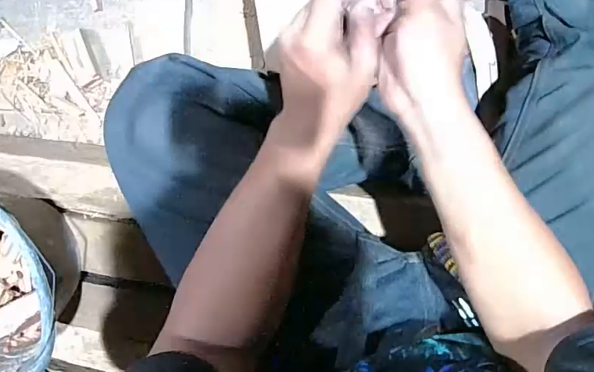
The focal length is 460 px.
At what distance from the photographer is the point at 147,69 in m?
0.402

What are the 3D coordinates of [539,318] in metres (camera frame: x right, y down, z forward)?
(0.189, 0.107, 0.314)

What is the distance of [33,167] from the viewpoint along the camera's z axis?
0.567m

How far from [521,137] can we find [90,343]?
0.654m

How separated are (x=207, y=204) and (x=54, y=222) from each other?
0.278 m

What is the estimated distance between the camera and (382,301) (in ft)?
1.404

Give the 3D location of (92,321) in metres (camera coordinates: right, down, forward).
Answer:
(-0.307, 0.199, 0.611)

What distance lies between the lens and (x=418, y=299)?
434 mm

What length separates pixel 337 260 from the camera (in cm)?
44.3

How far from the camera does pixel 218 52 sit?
664mm

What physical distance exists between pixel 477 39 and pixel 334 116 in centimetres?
32.0

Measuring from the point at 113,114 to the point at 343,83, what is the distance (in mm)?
233

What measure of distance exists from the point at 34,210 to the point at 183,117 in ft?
0.962

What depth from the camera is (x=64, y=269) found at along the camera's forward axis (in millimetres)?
531

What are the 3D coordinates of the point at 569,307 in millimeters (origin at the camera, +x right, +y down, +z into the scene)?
(213, 98, 307)

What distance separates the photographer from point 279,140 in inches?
14.30

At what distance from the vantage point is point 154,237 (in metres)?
0.446
